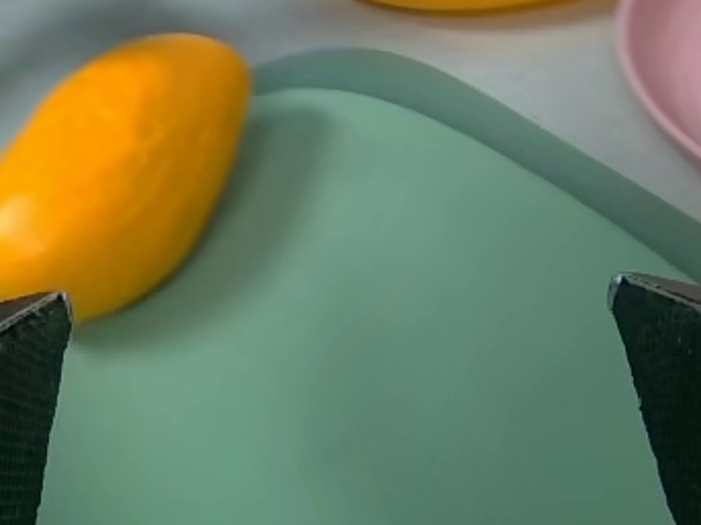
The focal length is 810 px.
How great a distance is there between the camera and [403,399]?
19.9 cm

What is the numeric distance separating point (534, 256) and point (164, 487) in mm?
112

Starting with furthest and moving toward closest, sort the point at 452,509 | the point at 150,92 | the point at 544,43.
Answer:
the point at 544,43 → the point at 150,92 → the point at 452,509

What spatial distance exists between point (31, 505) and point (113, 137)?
149mm

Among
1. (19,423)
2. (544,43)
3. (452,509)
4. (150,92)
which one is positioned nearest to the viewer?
(19,423)

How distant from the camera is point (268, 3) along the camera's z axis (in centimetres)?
35.0

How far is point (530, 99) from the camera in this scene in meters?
0.261

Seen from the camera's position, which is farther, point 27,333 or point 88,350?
point 88,350

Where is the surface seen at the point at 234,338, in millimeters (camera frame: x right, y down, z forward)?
(-32, 21, 222)

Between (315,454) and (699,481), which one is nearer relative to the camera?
(699,481)

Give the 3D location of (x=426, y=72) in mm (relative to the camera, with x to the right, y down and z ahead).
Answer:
(26, -66, 284)

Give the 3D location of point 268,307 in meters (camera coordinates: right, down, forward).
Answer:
(-0.023, 0.013, 0.227)

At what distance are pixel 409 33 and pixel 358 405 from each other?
0.163 m

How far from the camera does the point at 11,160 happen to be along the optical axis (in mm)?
224

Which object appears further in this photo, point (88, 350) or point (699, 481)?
point (88, 350)

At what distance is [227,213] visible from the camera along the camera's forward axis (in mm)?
258

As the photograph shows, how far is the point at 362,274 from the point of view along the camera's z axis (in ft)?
0.750

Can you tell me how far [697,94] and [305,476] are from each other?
0.158 meters

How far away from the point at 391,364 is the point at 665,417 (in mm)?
116

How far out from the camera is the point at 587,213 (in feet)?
0.729

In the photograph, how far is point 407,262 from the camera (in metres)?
0.228

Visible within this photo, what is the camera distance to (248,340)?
0.725 ft

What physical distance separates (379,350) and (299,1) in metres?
0.193
